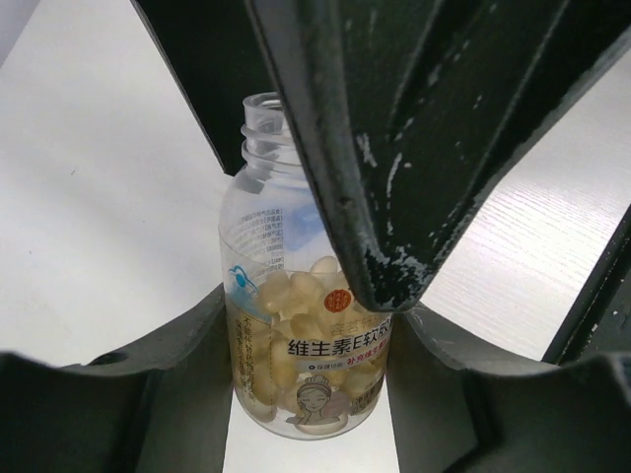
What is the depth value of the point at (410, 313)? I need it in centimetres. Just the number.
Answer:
10.6
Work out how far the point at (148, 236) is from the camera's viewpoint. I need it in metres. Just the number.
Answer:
0.421
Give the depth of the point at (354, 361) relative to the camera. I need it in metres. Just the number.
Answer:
0.104
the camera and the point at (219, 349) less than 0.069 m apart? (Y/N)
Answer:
N
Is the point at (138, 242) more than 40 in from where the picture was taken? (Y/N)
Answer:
N
